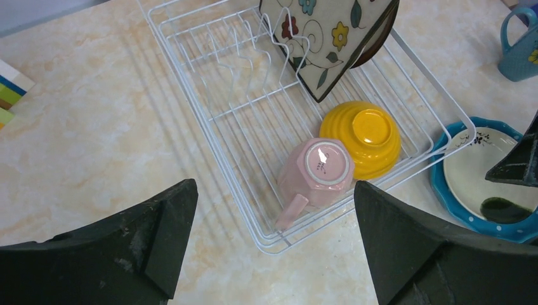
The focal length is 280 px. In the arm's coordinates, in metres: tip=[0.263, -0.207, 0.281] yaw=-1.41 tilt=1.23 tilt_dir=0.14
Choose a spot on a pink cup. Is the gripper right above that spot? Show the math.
Pink cup: at (314, 180)
Where the gripper would land: (262, 229)
Error right in the picture ≈ 0.051 m
Error up in the picture ≈ 0.038 m
Picture right, in the arm's axes = (cos(yaw), sin(yaw)) = (cos(-1.41), sin(-1.41)) = (0.160, -0.987)
Picture up, in the arm's axes = (-sin(yaw), cos(yaw)) = (0.987, 0.160)
Move = error right × picture right + error up × picture up = 0.051 × (0.160, -0.987) + 0.038 × (0.987, 0.160) = (0.046, -0.044) m
Goal = tip + move = (0.263, -0.207) + (0.046, -0.044) = (0.309, -0.251) m
Distance to move = √(0.046² + (-0.044)²) = 0.064 m
Lined up (within 0.02 m)? 0.064 ≥ 0.02, so no
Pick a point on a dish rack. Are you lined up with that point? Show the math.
Dish rack: at (258, 114)
Where the gripper would land: (262, 229)
Error right in the picture ≈ -0.009 m
Error up in the picture ≈ 0.184 m
Picture right, in the arm's axes = (cos(yaw), sin(yaw)) = (cos(-1.41), sin(-1.41)) = (0.160, -0.987)
Picture up, in the arm's axes = (-sin(yaw), cos(yaw)) = (0.987, 0.160)
Move = error right × picture right + error up × picture up = -0.009 × (0.160, -0.987) + 0.184 × (0.987, 0.160) = (0.180, 0.038) m
Goal = tip + move = (0.263, -0.207) + (0.180, 0.038) = (0.443, -0.169) m
Distance to move = √(0.180² + 0.038²) = 0.184 m
Lined up (within 0.02 m)? 0.184 ≥ 0.02, so no
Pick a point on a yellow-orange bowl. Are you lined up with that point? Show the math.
Yellow-orange bowl: at (357, 123)
Where the gripper would land: (262, 229)
Error right in the picture ≈ 0.127 m
Error up in the picture ≈ 0.136 m
Picture right, in the arm's axes = (cos(yaw), sin(yaw)) = (cos(-1.41), sin(-1.41)) = (0.160, -0.987)
Picture up, in the arm's axes = (-sin(yaw), cos(yaw)) = (0.987, 0.160)
Move = error right × picture right + error up × picture up = 0.127 × (0.160, -0.987) + 0.136 × (0.987, 0.160) = (0.155, -0.104) m
Goal = tip + move = (0.263, -0.207) + (0.155, -0.104) = (0.418, -0.311) m
Distance to move = √(0.155² + (-0.104)²) = 0.187 m
Lined up (within 0.02 m)? 0.187 ≥ 0.02, so no
